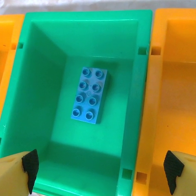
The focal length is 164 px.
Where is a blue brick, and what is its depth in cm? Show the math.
Pixel: (90, 95)
Opposite edges: (84, 121), (96, 68)
Size in the image = sqrt((96 - 84)^2 + (121 - 68)^2) = 54 px
Actual size ≈ 6.3 cm
Distance from the camera = focal length * actual size / size in the image = 164 * 6.3 / 54 = 19.1 cm
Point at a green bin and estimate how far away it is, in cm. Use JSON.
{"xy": [25, 79], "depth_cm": 15.7}
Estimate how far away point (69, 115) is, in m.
0.21
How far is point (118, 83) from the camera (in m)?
0.20
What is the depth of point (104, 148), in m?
0.19
